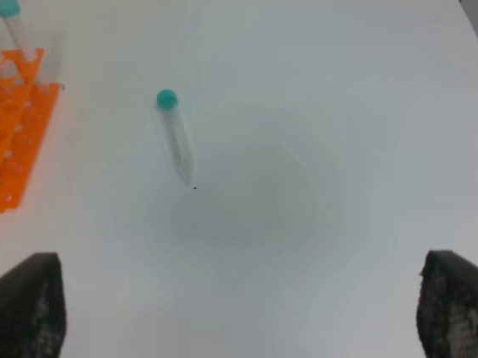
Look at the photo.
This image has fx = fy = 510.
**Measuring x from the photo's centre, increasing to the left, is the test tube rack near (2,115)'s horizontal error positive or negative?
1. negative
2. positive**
2

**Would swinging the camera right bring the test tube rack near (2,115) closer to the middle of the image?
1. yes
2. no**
2

